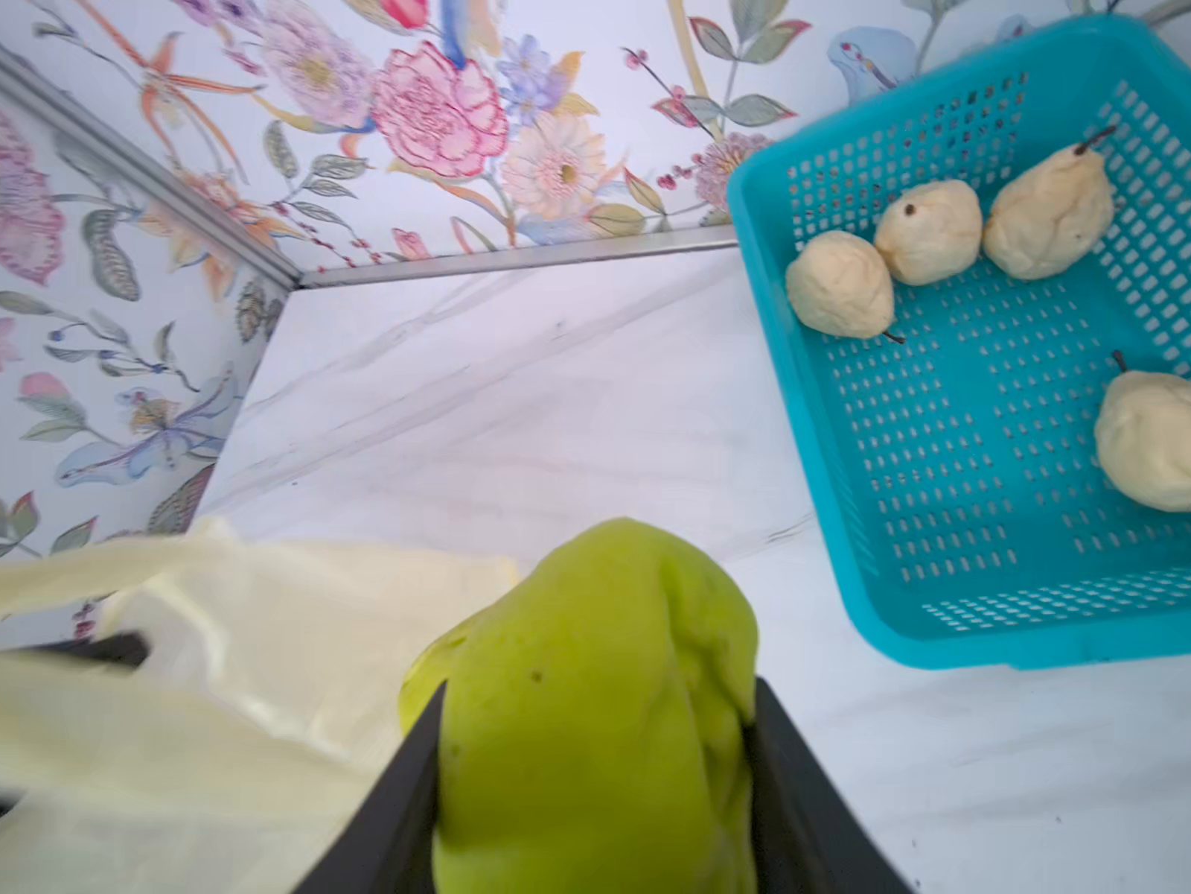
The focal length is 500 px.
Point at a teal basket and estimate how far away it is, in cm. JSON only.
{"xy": [998, 560], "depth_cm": 32.9}
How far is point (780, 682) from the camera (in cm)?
35.2
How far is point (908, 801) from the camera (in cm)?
30.5
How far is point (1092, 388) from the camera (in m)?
0.34
